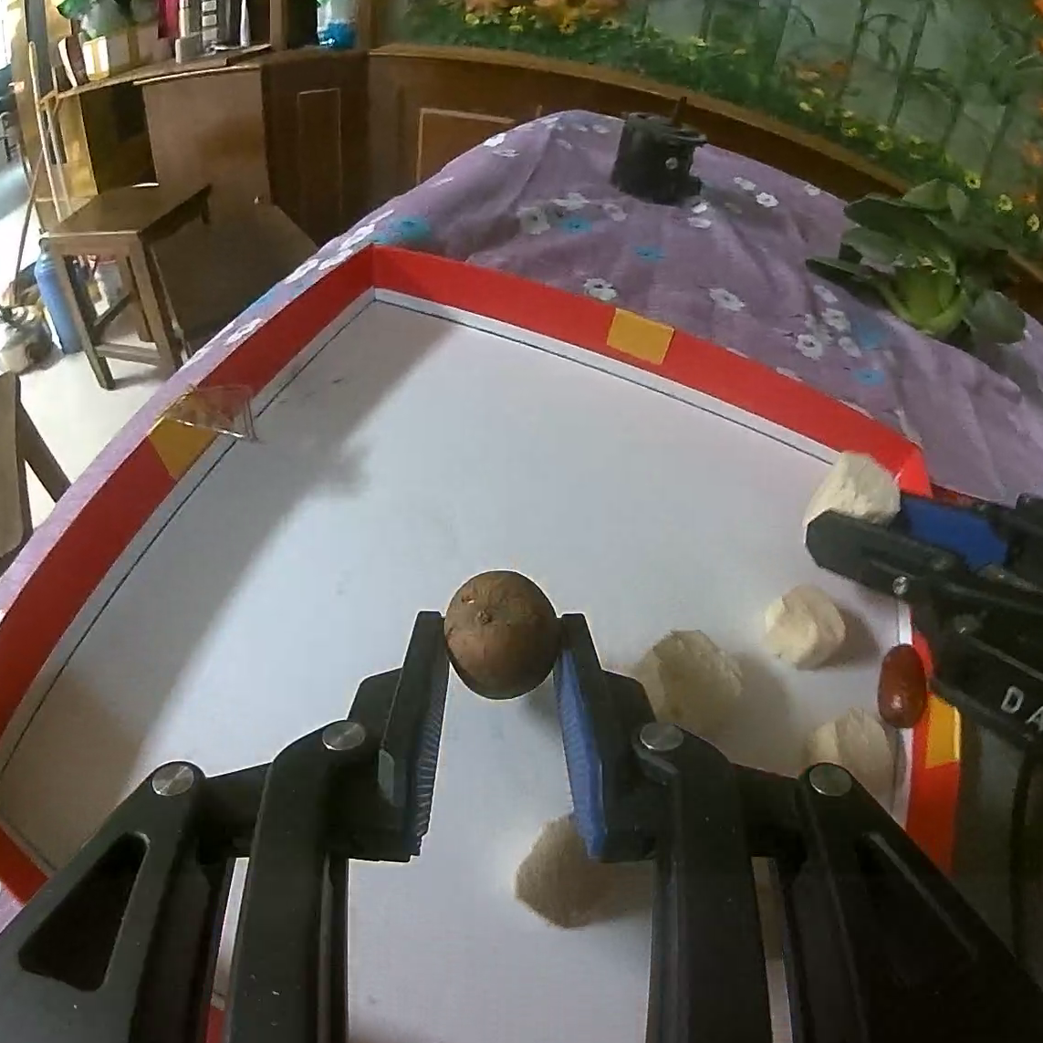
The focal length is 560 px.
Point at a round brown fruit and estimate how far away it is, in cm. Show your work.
Location: (502, 630)
Edges: (473, 577), (529, 690)
Apparent span = √((529 − 473)² + (690 − 577)²) = 126 px
Physical span ≈ 2.5 cm
Distance = focal length × physical span ÷ apparent span = 560 × 2.5 ÷ 126 = 11.1 cm
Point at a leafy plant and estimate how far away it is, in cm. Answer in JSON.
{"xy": [912, 251], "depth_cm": 26.7}
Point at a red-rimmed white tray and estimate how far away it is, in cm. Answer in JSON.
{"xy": [451, 420], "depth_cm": 20.0}
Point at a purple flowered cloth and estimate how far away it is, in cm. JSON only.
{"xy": [532, 205], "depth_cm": 33.1}
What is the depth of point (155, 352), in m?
1.202
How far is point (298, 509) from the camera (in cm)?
16.8
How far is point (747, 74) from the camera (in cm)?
87.4
